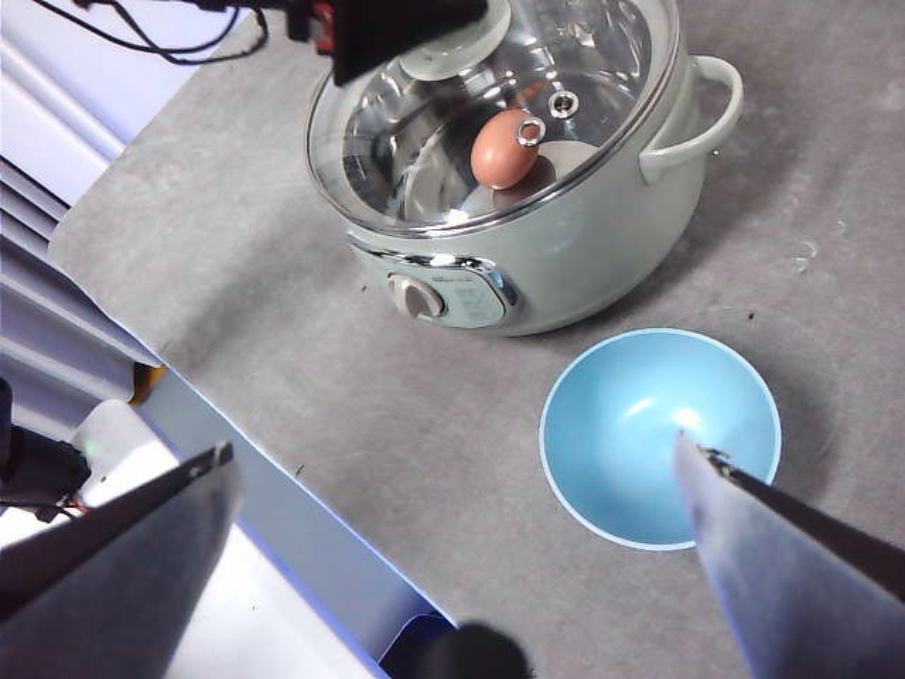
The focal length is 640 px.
Would the gripper have to move left or right to meet the brown egg at (505, 149)? Use a full sentence.
Answer: To reach the brown egg at (505, 149), the hand has to go right.
Would the gripper have to move left or right to meet the steamer at (566, 270)? Use a full sentence.
Answer: To reach the steamer at (566, 270), the hand has to go right.
Would the gripper have to move left or right to meet the blue plate at (594, 426)? Use a full sentence.
Answer: To reach the blue plate at (594, 426), the hand has to go right.
Would the gripper have to move left or right to meet the lid at (412, 157)? Use a full sentence.
Answer: To reach the lid at (412, 157), the hand has to go left.
What forward distance along the gripper's axis separates the fingertips from the lid at (412, 157)? Use millimeters. No need to be exact. Use a full sentence.
Answer: The approach depth from the fingertips to the lid at (412, 157) is about 400 millimeters.
What distance along the pointing axis separates the jaws from the steamer at (566, 270)? Use millimeters. No need to be exact. Use a full sentence.
Answer: Only counting the approach direction, the steamer at (566, 270) is forward of the fingertip plane by 242 millimeters.
